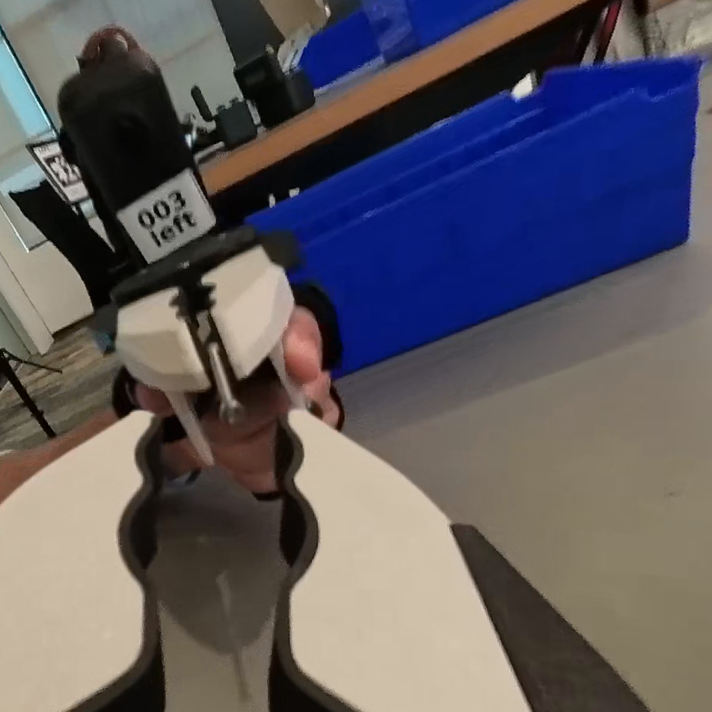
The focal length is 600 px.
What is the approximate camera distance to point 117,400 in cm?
27.6

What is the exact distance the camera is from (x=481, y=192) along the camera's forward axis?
1.354 feet

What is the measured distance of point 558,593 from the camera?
0.747ft

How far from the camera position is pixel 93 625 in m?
0.065

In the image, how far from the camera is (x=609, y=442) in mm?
298

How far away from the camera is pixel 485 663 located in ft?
0.235
